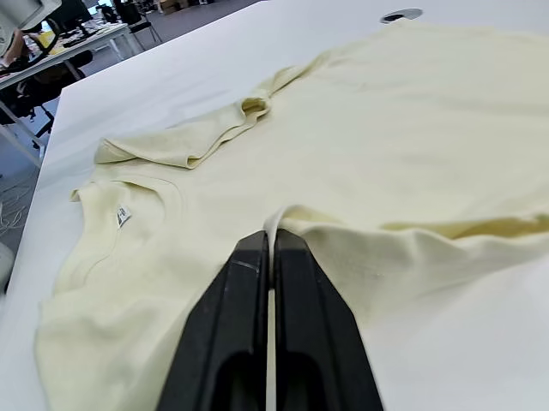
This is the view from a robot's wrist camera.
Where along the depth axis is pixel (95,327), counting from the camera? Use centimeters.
Around 14.5 centimeters.
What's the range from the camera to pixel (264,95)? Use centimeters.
Around 31.0 centimeters.
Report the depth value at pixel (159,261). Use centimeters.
Around 17.9 centimeters.
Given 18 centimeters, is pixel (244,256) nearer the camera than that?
Yes.
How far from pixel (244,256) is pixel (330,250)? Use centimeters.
Around 4.2 centimeters.
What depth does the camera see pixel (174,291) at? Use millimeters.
Around 158 millimeters.
